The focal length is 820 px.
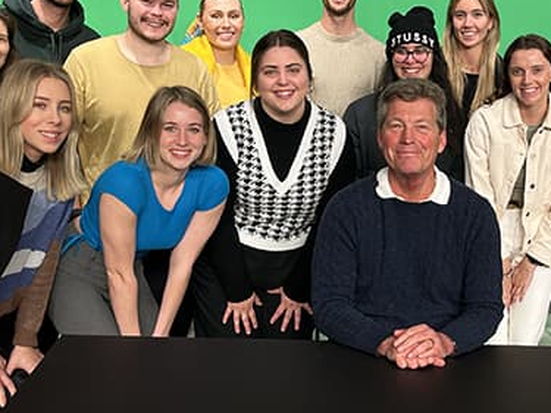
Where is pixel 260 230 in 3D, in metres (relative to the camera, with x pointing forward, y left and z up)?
(2.75, 0.04, -0.08)

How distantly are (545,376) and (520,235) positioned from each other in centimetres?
119

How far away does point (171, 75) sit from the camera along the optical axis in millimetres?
3081

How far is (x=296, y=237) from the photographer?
277cm

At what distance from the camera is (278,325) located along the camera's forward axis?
2.82 m

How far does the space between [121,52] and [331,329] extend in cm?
148

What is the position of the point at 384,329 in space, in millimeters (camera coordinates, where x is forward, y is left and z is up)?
(1977, -263, -298)

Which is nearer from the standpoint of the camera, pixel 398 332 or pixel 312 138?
pixel 398 332

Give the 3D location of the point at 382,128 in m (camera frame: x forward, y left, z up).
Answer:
(2.22, -0.29, 0.21)

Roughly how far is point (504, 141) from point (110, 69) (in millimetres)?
1411

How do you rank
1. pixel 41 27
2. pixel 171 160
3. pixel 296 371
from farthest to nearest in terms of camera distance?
pixel 41 27 → pixel 171 160 → pixel 296 371

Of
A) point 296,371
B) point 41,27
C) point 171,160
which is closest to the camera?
point 296,371

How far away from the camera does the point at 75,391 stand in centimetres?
174

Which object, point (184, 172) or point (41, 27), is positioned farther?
point (41, 27)

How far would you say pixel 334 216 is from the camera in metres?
2.17

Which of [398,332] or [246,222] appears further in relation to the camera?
[246,222]

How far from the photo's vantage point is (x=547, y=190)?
2861 mm

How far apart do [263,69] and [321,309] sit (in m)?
0.90

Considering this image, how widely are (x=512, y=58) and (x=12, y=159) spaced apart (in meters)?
1.66

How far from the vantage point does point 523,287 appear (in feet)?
9.66

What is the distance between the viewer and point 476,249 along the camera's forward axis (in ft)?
7.05

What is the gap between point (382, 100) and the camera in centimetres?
227

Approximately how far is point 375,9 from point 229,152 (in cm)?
271
